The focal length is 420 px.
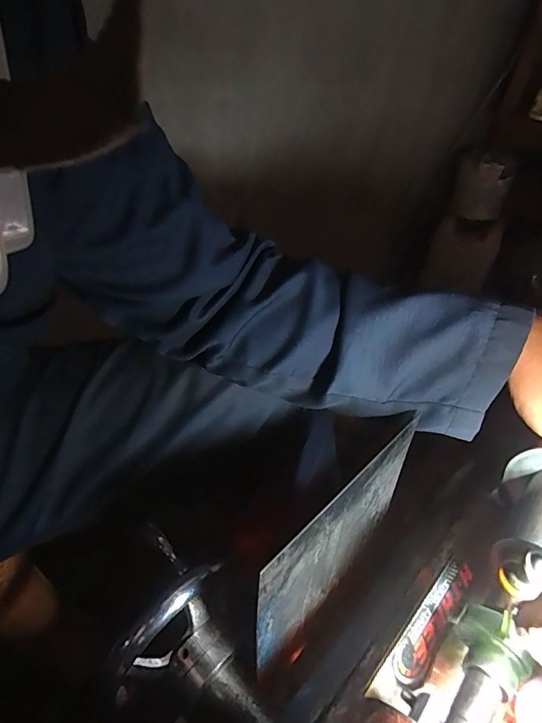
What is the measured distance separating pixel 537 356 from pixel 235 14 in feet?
4.222

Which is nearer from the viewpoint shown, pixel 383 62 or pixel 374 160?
pixel 383 62

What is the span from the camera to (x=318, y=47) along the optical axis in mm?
1204

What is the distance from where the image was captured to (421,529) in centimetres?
34.3

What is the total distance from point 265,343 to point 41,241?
0.167 m

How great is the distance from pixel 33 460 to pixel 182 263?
283 mm

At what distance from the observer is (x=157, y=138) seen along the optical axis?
0.290 metres

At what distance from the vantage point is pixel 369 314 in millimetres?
308

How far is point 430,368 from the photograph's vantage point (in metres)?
0.303

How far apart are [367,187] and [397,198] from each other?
135 millimetres

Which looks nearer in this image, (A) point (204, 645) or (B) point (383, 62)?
(A) point (204, 645)

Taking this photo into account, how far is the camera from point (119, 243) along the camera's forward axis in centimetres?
26.9

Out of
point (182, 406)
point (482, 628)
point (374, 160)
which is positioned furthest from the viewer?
point (374, 160)

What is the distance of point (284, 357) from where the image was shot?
329mm

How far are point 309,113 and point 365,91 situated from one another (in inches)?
8.20

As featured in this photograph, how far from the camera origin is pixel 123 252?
274 millimetres

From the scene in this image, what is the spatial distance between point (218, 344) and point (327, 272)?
0.107 meters

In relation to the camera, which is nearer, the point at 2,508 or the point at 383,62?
the point at 2,508

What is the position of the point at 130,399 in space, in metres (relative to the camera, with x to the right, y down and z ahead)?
(-0.136, 0.037, 0.404)

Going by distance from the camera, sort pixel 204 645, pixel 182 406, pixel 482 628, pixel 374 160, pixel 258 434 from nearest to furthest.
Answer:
pixel 482 628 → pixel 204 645 → pixel 182 406 → pixel 258 434 → pixel 374 160

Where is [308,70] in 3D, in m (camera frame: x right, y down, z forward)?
(0.115, -0.889, 1.270)

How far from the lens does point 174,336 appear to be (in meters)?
0.337

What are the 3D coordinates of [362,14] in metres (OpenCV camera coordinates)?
(0.232, -0.880, 1.057)
